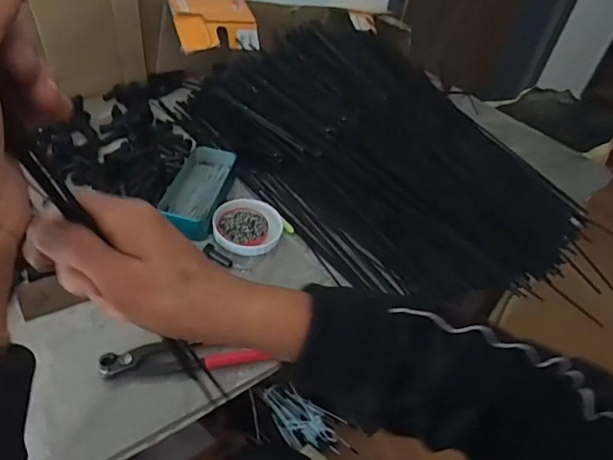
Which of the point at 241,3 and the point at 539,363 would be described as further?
the point at 241,3

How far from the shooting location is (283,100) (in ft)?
2.503

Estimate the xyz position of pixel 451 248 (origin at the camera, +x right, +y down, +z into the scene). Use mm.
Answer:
(173, 22, 605)

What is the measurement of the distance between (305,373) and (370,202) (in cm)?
39.6

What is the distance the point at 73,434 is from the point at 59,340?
0.104 meters

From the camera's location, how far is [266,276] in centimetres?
58.4

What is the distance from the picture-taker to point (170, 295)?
249 millimetres

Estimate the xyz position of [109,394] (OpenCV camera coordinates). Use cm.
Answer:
(-18.8, 15.6, 43.9)

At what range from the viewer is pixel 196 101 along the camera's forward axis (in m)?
0.831

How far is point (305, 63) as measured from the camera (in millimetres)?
812

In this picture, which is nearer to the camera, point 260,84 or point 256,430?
point 260,84

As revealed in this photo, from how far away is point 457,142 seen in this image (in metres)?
0.750

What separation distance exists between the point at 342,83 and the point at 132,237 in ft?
1.961

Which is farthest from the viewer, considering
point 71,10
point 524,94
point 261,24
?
point 524,94

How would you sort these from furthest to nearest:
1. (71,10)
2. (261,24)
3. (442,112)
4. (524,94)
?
1. (524,94)
2. (261,24)
3. (442,112)
4. (71,10)

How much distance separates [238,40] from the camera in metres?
0.885

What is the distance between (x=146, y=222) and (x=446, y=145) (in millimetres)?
576

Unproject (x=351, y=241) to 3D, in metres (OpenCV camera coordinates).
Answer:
(0.057, 0.015, 0.639)

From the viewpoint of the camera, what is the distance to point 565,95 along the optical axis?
3.976 ft

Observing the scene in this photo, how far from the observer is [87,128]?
74.6 centimetres

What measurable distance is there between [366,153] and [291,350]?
1.585ft

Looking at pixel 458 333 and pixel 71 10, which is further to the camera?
pixel 71 10

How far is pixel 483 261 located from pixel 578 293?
16.8 cm
